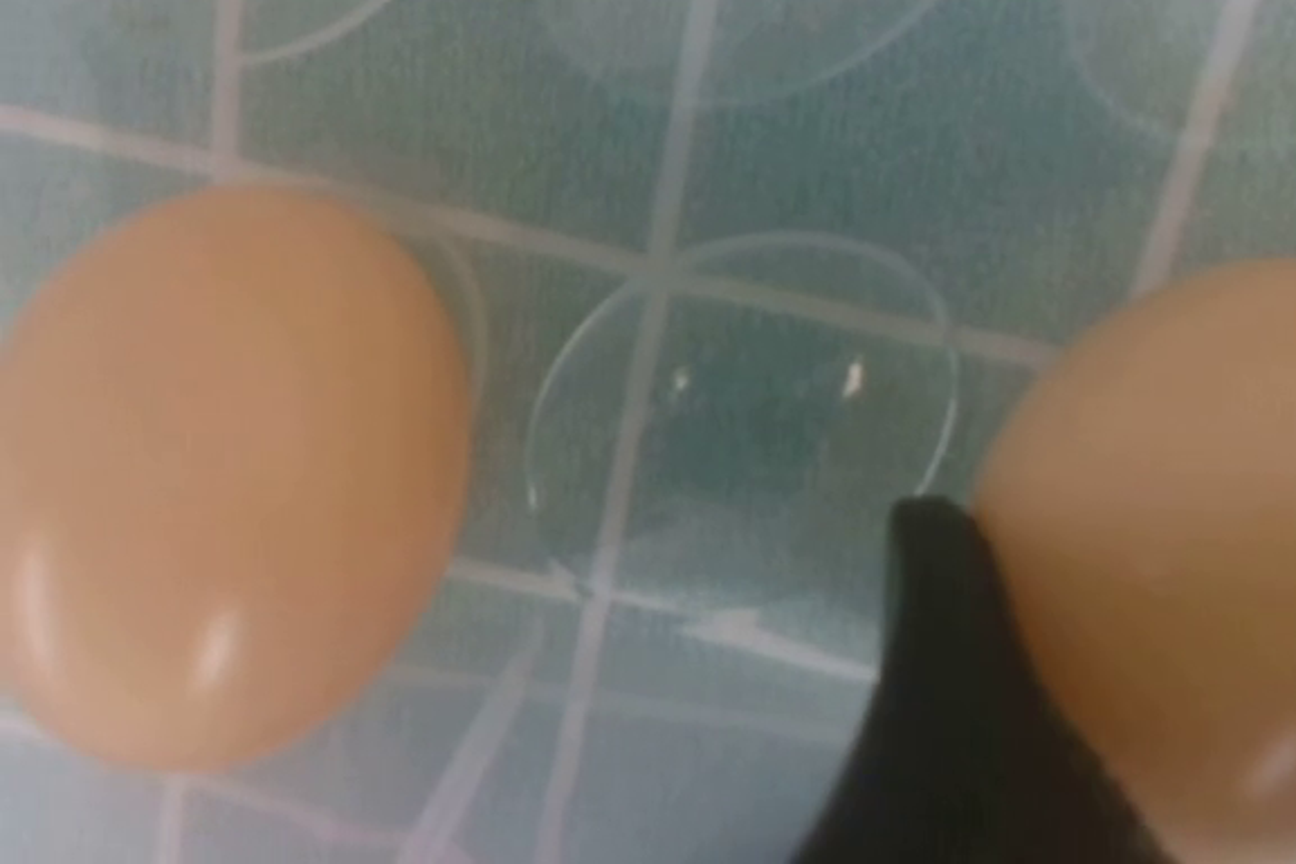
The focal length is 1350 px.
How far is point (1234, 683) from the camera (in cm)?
9.9
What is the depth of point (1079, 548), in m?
0.11
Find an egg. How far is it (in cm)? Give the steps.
Position in the image: (236, 391)
Opposite edges: (235, 189), (235, 761)
Span in the image = 761 - 189 = 572 px
True span ~ 5.1 cm
Depth = focal length * true span / span in the image = 1350 * 5.1 / 572 = 12.0 cm
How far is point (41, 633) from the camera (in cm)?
11.4
